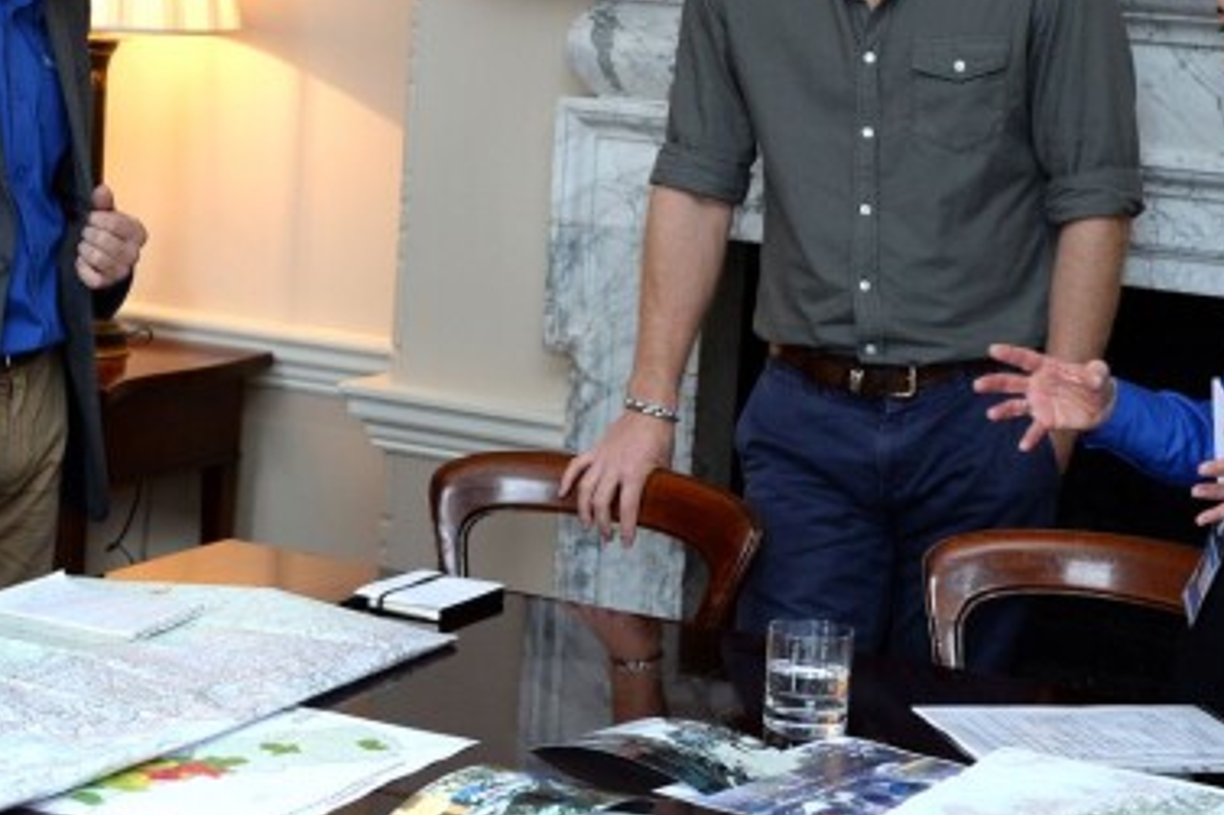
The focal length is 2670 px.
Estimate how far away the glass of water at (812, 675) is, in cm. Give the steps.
Edges: (805, 620), (805, 744)
True span ~ 12.1 cm
Span in the image = 744 - 620 = 124 px
Distance from the camera = focal length * true span / span in the image = 2670 * 12.1 / 124 = 260.5 cm
